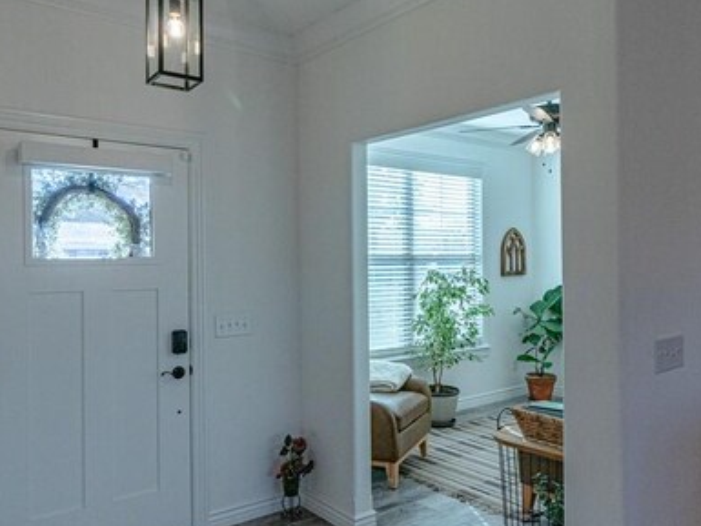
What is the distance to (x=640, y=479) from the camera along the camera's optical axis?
7.06 ft

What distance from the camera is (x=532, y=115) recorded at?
4392mm

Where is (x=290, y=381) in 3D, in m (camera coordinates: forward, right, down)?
(3.75, -0.37, 0.74)

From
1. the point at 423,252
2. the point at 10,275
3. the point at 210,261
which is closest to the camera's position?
the point at 10,275

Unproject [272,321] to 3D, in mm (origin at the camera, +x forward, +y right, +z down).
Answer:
(3677, -476, 357)

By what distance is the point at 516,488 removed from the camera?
3.90m

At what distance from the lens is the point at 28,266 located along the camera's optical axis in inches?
113

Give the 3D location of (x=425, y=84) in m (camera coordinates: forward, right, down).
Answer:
(2.90, 0.36, -0.86)

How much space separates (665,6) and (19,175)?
2872mm

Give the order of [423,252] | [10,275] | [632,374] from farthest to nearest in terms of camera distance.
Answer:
[423,252] → [10,275] → [632,374]

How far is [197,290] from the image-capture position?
3.36 m

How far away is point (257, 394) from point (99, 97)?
1847mm

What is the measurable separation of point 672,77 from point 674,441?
142 cm

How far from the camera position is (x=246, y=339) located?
3.56 m

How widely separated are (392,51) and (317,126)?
2.38 ft

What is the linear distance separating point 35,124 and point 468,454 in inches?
147

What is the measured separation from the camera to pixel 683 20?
7.84 feet

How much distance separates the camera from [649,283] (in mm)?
2196

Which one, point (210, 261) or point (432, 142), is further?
point (432, 142)

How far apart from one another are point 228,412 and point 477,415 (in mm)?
3177

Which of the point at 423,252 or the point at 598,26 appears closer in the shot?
the point at 598,26

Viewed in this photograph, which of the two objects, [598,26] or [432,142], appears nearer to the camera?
[598,26]

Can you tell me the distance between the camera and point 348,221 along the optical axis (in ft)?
11.1
